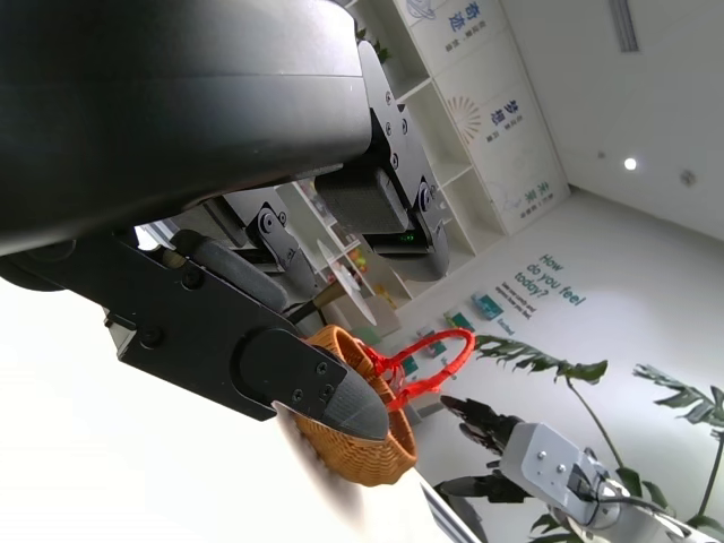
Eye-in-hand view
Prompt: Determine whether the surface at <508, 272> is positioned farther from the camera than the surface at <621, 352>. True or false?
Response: true

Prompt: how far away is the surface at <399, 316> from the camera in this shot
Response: about 4.17 m

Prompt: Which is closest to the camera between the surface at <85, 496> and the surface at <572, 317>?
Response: the surface at <85, 496>

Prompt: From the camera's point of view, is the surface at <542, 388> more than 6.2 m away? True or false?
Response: false

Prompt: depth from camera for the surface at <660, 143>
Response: about 2.89 m

